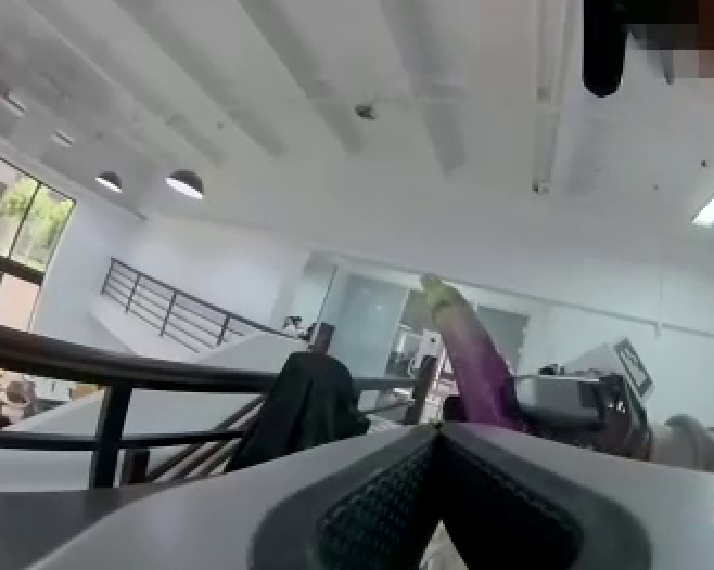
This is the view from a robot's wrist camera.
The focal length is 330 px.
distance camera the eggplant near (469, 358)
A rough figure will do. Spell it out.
twenty-two centimetres
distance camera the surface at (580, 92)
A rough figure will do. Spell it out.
one hundred seventy-eight centimetres
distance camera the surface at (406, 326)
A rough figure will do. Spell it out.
five hundred thirty-five centimetres
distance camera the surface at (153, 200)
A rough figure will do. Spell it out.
six hundred sixty-eight centimetres
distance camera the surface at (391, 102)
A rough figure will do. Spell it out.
three hundred eighteen centimetres
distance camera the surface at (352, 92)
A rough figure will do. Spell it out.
three hundred twenty-seven centimetres
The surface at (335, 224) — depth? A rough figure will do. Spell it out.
four hundred fifty-six centimetres
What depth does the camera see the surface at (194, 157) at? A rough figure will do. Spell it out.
five hundred fifty-two centimetres
